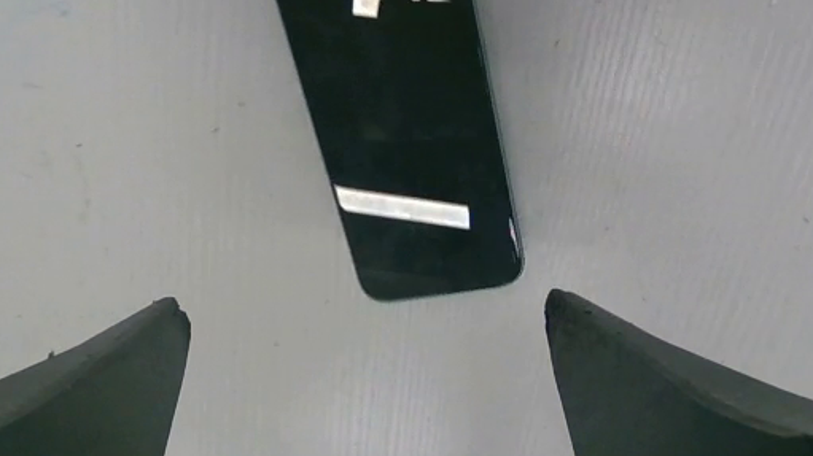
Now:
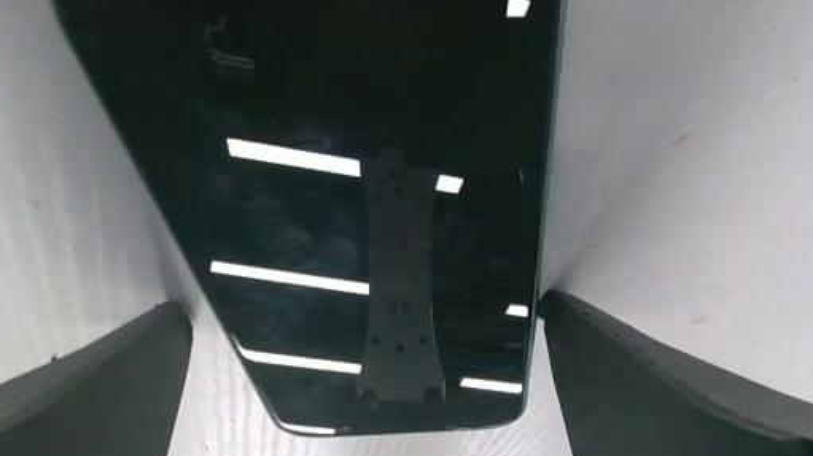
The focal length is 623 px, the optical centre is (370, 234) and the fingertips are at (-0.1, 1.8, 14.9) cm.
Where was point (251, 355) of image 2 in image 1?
[347, 208]
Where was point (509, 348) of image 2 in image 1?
[497, 193]
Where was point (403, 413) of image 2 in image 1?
[437, 272]
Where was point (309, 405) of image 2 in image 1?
[381, 260]
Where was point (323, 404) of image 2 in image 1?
[389, 257]
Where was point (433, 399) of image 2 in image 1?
[457, 251]
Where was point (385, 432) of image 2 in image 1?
[423, 295]
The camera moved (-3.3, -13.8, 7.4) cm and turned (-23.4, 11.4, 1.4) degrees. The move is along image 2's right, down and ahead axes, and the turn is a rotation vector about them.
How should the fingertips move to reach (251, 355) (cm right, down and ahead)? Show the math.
Same point in image 1: (347, 208)
Lens distortion: small
With the camera's turn undone = (347, 208) rotated by (23.4, -11.4, -1.4) degrees = (204, -71)
Parallax in y = -71 - 355 = -426 px
Pixels from centre = -71 - 234 = -305 px
Depth = (focal length * move down - pixels from centre * move ahead) / parallax = (623 * (-13.8) - (-305) * 7.4) / (-426) = (-8597.4 - (-2257)) / (-426) = -6340.4 / (-426) = 14.9 cm
Right of the camera = (x - centre x) * depth / focal length = (251 - 370) * 14.9 / 623 = -2.8 cm
Down from the camera = (y - centre y) * depth / focal length = (355 - 234) * 14.9 / 623 = 2.9 cm
From the fingertips = (right, down, depth) - fingertips = (-2.8, 2.9, 14.9) - (-0.1, 1.8, 14.9) = (-2.7, 1.1, 0.0) cm
If I closed now, would that point be between the fingertips? maybe
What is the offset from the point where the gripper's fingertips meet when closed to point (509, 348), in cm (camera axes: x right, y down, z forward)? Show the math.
Same point in image 1: (497, 193)
Lens distortion: small
With the camera's turn undone = (497, 193) rotated by (23.4, -11.4, -1.4) degrees = (373, -84)
Parallax in y = -84 - 348 = -432 px
Pixels from centre = -84 - 234 = -318 px
Depth = (focal length * move down - pixels from centre * move ahead) / parallax = (623 * (-13.8) - (-318) * 7.4) / (-432) = (-8597.4 - (-2353.2)) / (-432) = -6244.2 / (-432) = 14.5 cm
Right of the camera = (x - centre x) * depth / focal length = (509 - 370) * 14.5 / 623 = 3.2 cm
Down from the camera = (y - centre y) * depth / focal length = (348 - 234) * 14.5 / 623 = 2.7 cm
From the fingertips = (right, down, depth) - fingertips = (3.2, 2.7, 14.5) - (-0.1, 1.8, 14.9) = (3.3, 0.9, -0.4) cm
If I closed now, would that point be between the fingertips? maybe
